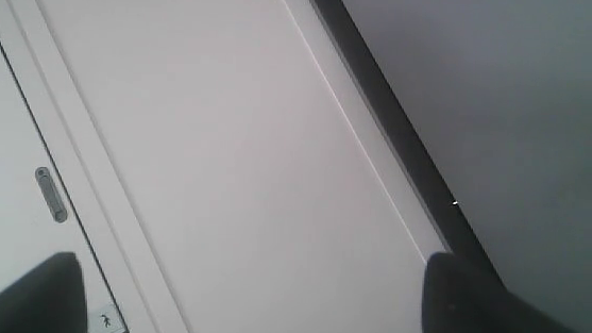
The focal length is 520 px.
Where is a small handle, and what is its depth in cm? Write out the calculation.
Pixel: (51, 194)
Opposite edges: (39, 167), (63, 221)
Apparent size = √((63 - 39)² + (221 - 167)²) = 59 px
Physical size ≈ 14.6 cm
Distance = focal length · physical size / apparent size = 520 · 14.6 / 59 = 128.7 cm
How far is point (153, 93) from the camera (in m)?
1.291
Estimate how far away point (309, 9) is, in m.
1.321
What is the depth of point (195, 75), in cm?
129.7
